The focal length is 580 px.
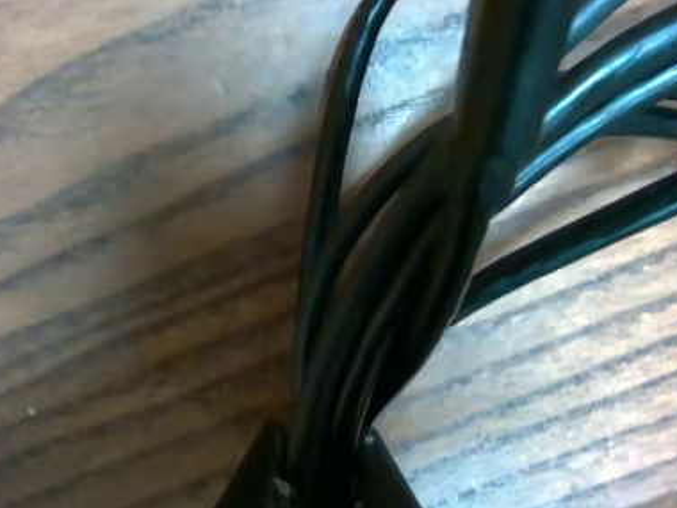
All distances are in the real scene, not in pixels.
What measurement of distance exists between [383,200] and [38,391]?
0.066 metres

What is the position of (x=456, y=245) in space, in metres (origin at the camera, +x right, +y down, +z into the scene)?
(0.017, -0.001, 0.082)

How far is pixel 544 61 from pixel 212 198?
5.5 cm

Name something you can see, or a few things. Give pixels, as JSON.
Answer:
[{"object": "strands", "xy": [474, 195]}]

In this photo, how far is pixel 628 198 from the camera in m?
0.096

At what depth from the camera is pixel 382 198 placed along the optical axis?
9.5cm

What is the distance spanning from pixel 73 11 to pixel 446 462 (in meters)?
0.098

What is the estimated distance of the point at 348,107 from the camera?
0.310 ft

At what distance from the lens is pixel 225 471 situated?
0.100m

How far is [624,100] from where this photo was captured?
8.8 cm

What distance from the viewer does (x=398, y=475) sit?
0.074 meters

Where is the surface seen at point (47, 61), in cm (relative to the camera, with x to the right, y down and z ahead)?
(-4.7, -3.1, 9.2)

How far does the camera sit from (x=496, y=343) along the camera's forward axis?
0.332 feet

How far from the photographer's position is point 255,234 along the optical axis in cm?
9.7
